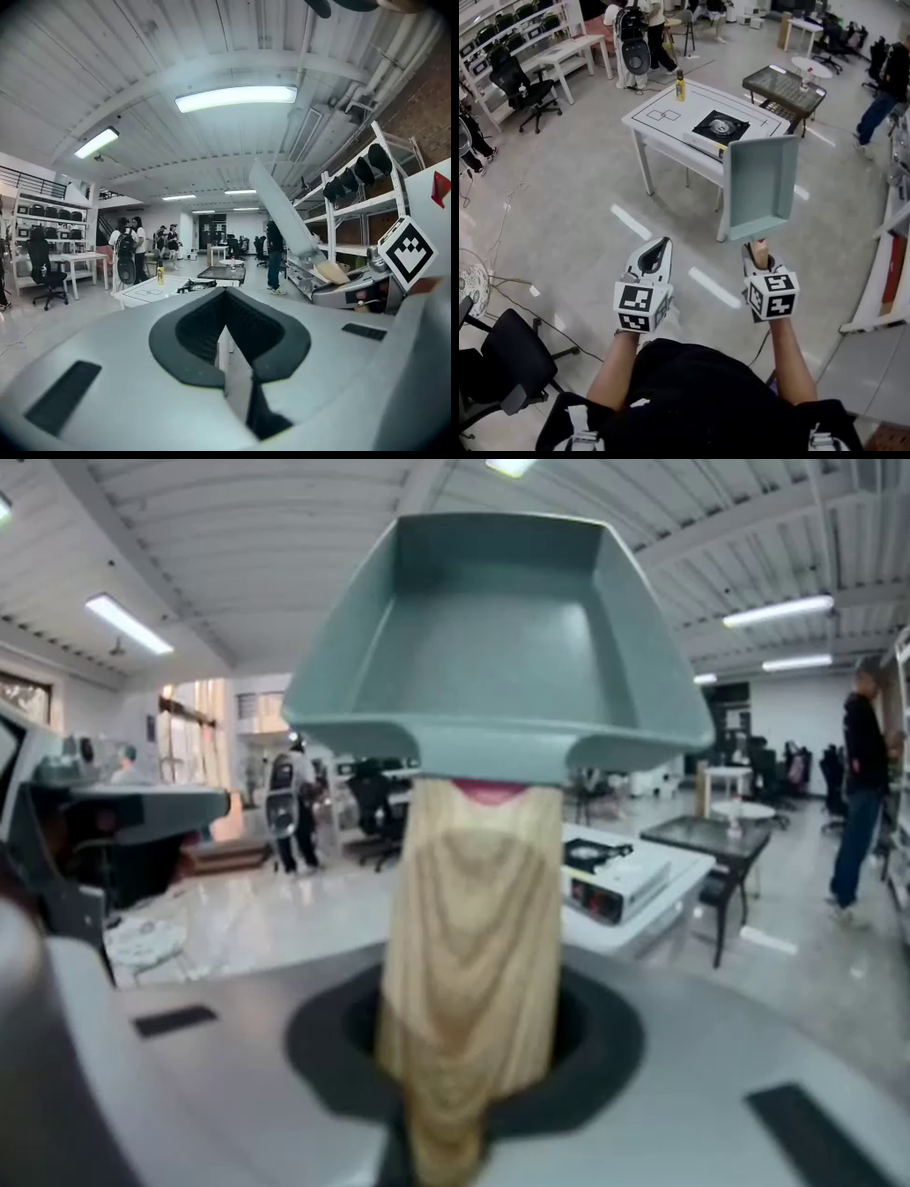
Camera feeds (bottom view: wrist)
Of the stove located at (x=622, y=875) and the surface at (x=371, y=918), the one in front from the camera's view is the stove located at (x=622, y=875).
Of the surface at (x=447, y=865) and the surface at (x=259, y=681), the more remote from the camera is the surface at (x=259, y=681).
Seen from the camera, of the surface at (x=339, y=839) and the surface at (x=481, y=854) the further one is the surface at (x=339, y=839).
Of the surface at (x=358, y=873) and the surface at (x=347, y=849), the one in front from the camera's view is the surface at (x=358, y=873).
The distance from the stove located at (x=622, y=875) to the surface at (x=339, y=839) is 3.8 m.
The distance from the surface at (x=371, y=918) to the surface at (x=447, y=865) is 2.4 m.
